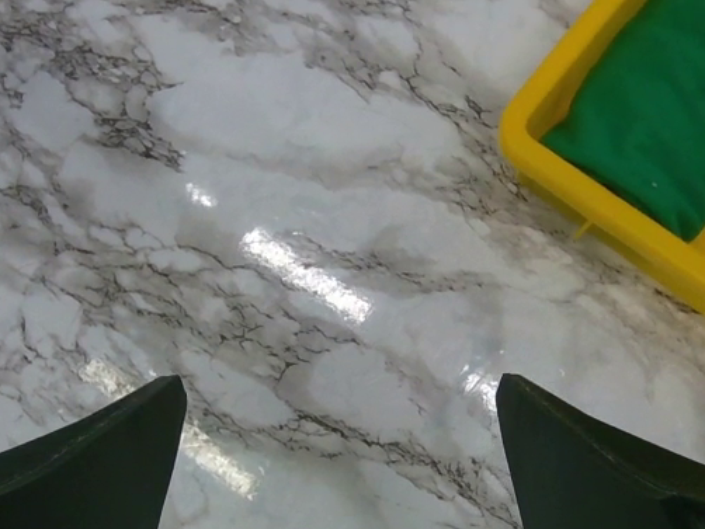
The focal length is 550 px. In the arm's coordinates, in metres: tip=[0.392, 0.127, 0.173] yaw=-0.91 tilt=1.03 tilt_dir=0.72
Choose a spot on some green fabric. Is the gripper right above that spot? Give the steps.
Green fabric: at (695, 89)
Going straight down, the gripper lands at: (382, 397)
Offset right in the picture ≈ 0.148 m
Offset up in the picture ≈ 0.133 m
Picture right, in the arm's axes = (cos(yaw), sin(yaw)) = (cos(-0.91), sin(-0.91)) = (0.614, -0.790)
Picture up, in the arm's axes = (-sin(yaw), cos(yaw)) = (0.790, 0.614)
Move = offset right * picture right + offset up * picture up = 0.148 * (0.614, -0.790) + 0.133 * (0.790, 0.614) = (0.196, -0.035) m
Target = tip + move = (0.392, 0.127) + (0.196, -0.035) = (0.588, 0.092) m
Length of the move = sqrt(0.196^2 + (-0.035)^2) = 0.199 m
Lined up (within 0.02 m)? 0.199 >= 0.02, so no
